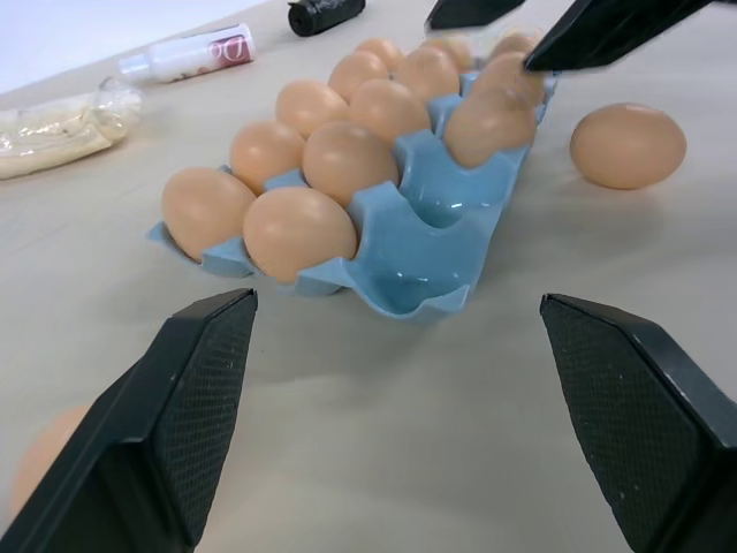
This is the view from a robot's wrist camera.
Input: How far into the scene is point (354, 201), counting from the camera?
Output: Approximately 0.184 m.
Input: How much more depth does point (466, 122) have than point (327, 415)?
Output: Approximately 0.060 m.
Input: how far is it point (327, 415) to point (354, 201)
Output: Approximately 0.084 m.
